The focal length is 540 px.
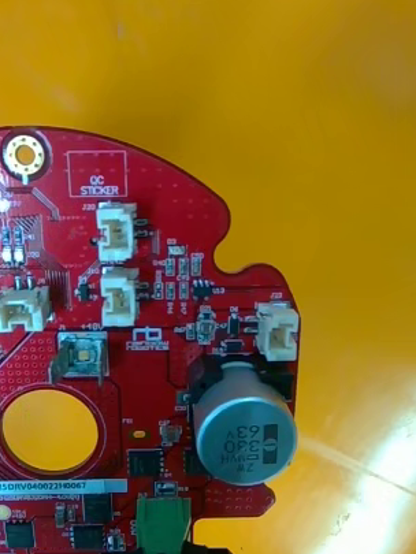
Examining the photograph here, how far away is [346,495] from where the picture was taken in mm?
193

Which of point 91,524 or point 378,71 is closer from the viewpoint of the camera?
point 91,524

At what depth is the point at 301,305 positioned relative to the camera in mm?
176

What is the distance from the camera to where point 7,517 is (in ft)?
0.37

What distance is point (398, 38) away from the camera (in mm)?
161

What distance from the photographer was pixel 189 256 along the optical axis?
0.337ft

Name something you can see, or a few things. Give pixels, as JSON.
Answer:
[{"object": "round red circuit board", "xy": [60, 356]}, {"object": "green connector", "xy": [163, 525]}]

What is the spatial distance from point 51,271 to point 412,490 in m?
0.16

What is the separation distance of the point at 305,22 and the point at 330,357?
10.2 centimetres

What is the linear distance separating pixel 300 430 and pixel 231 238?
71 millimetres

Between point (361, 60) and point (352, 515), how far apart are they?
0.15 metres

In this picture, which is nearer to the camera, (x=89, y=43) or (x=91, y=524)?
(x=91, y=524)

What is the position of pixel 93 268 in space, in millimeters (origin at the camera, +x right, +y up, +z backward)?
(-22, 1, -101)

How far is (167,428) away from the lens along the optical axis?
4.36 inches

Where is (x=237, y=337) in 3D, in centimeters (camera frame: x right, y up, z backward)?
(0.6, -1.2, -10.7)

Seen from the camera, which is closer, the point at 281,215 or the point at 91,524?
the point at 91,524

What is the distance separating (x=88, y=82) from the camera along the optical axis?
0.511 ft

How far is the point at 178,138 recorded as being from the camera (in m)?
0.16
